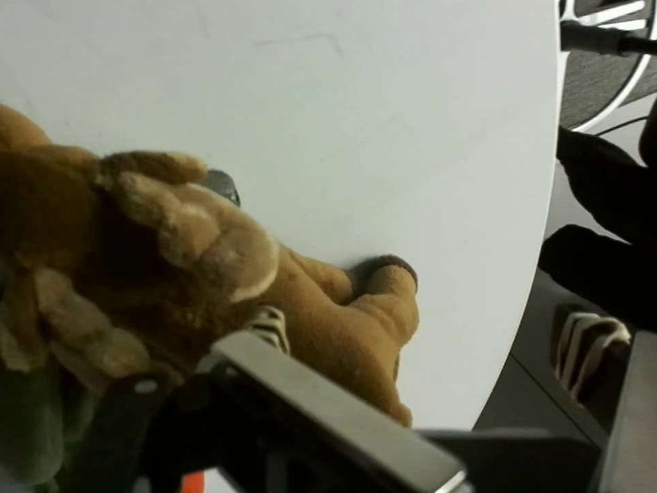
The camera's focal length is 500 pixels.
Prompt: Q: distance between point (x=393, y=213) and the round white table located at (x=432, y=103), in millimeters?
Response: 60 millimeters

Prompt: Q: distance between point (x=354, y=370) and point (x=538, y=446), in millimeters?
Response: 74 millimeters

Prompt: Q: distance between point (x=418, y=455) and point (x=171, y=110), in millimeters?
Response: 189 millimeters

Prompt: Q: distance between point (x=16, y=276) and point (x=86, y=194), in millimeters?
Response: 32 millimeters

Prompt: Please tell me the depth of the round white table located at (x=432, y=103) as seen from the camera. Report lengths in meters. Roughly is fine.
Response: 0.25 meters

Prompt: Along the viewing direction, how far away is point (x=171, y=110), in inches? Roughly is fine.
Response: 9 inches

